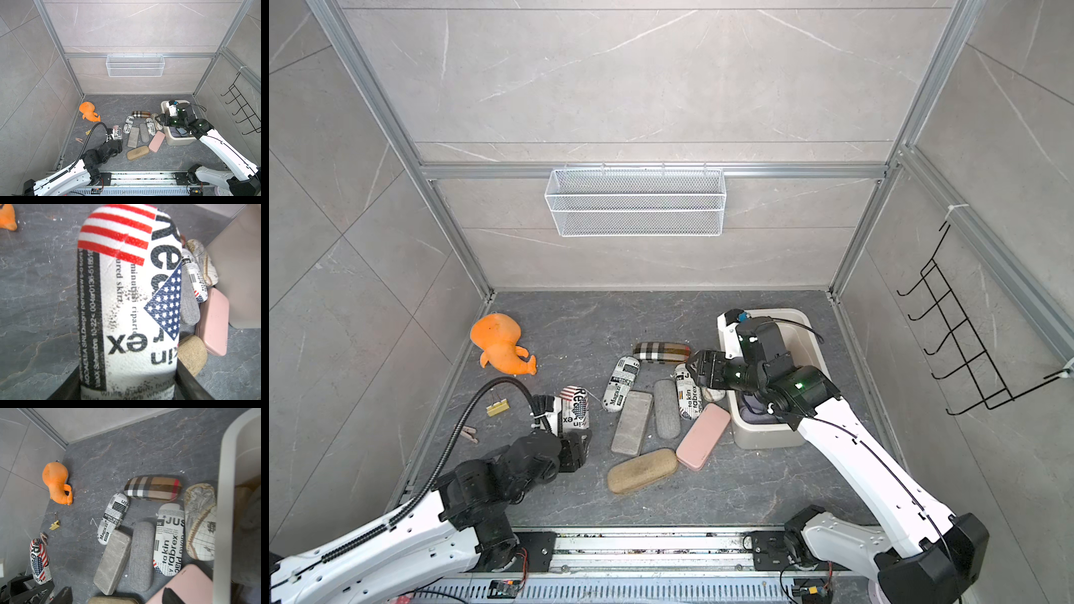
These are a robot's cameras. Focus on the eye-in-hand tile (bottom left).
the map-print case at column 200, row 524 left or right of hand ... right
the map-print case at column 200, row 524 depth ... 10.5 in
